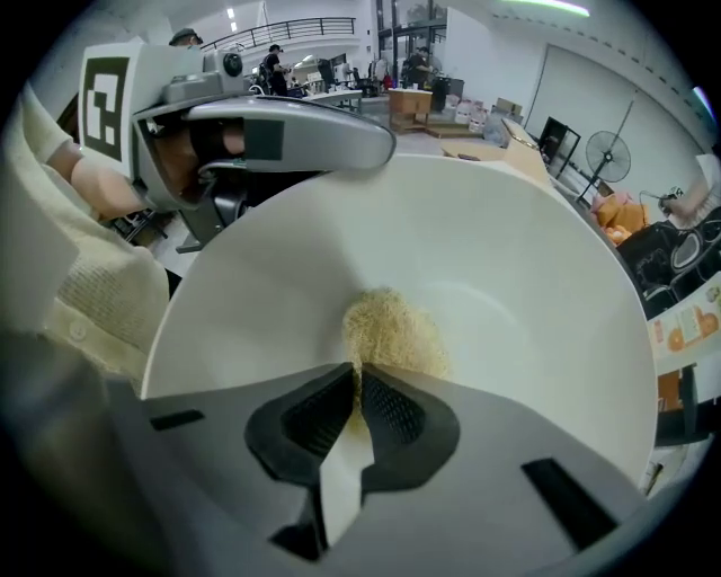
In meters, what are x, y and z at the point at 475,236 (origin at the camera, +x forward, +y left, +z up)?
(0.121, -0.095, 0.038)

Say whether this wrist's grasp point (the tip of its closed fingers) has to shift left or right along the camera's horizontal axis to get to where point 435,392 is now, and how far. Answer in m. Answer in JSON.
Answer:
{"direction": "right", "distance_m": 0.043}

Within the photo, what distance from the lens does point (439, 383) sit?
3.04 inches

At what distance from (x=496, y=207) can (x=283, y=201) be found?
0.499ft

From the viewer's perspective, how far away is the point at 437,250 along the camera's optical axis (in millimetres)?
132

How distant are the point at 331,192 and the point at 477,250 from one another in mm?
121

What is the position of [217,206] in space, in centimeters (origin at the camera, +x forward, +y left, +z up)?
(8.3, 8.9, 4.7)

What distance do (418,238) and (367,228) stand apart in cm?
4.3

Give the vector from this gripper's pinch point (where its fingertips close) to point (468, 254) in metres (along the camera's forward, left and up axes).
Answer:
(0.021, -0.097, 0.077)

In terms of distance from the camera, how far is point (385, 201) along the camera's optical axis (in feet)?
0.367

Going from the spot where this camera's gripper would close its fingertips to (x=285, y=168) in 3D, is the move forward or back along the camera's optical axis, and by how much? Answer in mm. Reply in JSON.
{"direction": "back", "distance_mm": 39}

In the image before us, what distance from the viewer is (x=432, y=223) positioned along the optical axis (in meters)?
0.124

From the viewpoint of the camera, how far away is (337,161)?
0.239 feet

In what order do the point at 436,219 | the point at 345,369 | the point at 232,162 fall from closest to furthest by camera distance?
the point at 232,162, the point at 345,369, the point at 436,219

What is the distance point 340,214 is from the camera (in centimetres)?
10.4

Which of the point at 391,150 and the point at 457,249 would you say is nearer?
the point at 391,150

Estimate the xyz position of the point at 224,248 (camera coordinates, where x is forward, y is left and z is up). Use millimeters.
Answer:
(74, 70, 18)

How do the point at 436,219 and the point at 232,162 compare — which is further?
the point at 436,219

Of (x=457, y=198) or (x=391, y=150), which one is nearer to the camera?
(x=391, y=150)

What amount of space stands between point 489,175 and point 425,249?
78 millimetres

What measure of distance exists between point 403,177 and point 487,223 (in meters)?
0.077

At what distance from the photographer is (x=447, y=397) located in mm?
64

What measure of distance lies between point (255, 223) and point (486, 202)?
0.160m

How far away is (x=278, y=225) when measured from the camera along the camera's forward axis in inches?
3.48

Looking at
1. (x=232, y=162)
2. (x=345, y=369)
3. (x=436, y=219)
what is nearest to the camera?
(x=232, y=162)

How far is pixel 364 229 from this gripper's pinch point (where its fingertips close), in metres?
0.091

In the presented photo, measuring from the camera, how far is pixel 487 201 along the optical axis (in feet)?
0.349
